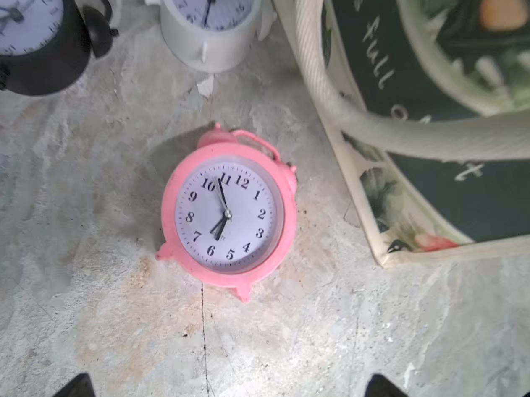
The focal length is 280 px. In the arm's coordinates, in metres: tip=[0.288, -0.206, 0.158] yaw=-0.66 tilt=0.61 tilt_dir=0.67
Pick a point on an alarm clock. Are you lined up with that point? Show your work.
Alarm clock: at (9, 10)
Going straight down, the gripper lands at: (201, 309)
Gap right in the picture ~ -0.144 m
Gap up in the picture ~ 0.208 m
Picture right, in the arm's axes = (cos(yaw), sin(yaw)) = (cos(-0.66), sin(-0.66)) = (0.790, -0.613)
Picture up, in the arm's axes = (-sin(yaw), cos(yaw)) = (0.613, 0.790)
Move = gap right * picture right + gap up * picture up = -0.144 * (0.790, -0.613) + 0.208 * (0.613, 0.790) = (0.014, 0.253) m
Target = tip + move = (0.288, -0.206) + (0.014, 0.253) = (0.302, 0.047) m
Distance to move = sqrt(0.014**2 + 0.253**2) = 0.253 m
Lined up (within 0.02 m)? 0.253 >= 0.02, so no
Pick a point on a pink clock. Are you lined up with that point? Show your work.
Pink clock: at (227, 199)
Going straight down, the gripper lands at: (201, 309)
Gap right in the picture ~ 0.019 m
Gap up in the picture ~ 0.085 m
Picture right, in the arm's axes = (cos(yaw), sin(yaw)) = (cos(-0.66), sin(-0.66)) = (0.790, -0.613)
Picture up, in the arm's axes = (-sin(yaw), cos(yaw)) = (0.613, 0.790)
Move = gap right * picture right + gap up * picture up = 0.019 * (0.790, -0.613) + 0.085 * (0.613, 0.790) = (0.067, 0.056) m
Target = tip + move = (0.288, -0.206) + (0.067, 0.056) = (0.355, -0.150) m
Distance to move = sqrt(0.067**2 + 0.056**2) = 0.087 m
Lined up (within 0.02 m)? 0.087 >= 0.02, so no
